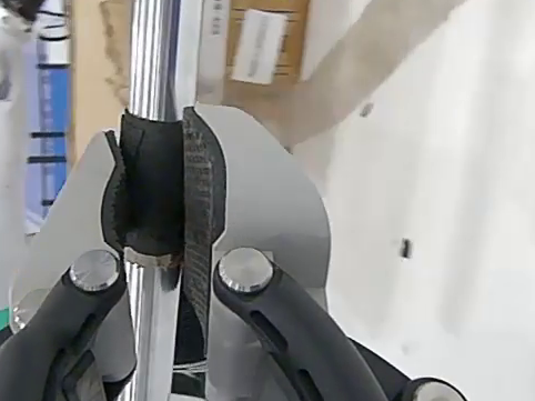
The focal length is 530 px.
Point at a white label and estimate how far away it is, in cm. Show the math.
Location: (261, 36)
Edges: (251, 83), (267, 12)
Size in the image = √((267 - 251)² + (83 - 12)²) = 73 px
Physical size ≈ 5.4 cm
Distance from the camera = focal length × physical size / size in the image = 530 × 5.4 / 73 = 39.2 cm
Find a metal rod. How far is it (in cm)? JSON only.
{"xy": [158, 44], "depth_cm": 11.6}
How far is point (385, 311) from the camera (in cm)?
29.6
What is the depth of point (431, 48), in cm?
25.2
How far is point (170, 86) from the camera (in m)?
0.118
